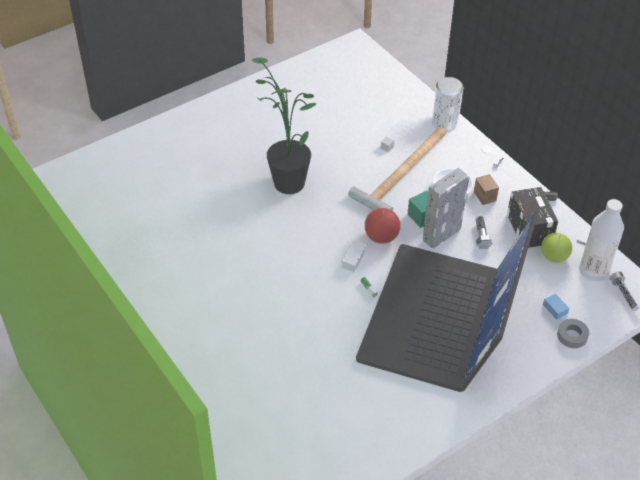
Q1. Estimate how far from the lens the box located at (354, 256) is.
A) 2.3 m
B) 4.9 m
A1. A)

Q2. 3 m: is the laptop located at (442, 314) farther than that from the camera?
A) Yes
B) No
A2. B)

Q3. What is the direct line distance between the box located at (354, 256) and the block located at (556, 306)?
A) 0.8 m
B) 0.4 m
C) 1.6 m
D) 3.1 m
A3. B)

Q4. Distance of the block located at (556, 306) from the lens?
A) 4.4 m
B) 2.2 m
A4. B)

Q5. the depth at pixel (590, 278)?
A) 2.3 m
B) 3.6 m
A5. A)

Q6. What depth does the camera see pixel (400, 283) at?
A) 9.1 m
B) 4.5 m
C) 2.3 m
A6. C)

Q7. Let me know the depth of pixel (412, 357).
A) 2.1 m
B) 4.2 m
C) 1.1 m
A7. A)

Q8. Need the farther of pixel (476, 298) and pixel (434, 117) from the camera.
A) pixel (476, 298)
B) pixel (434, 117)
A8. B)

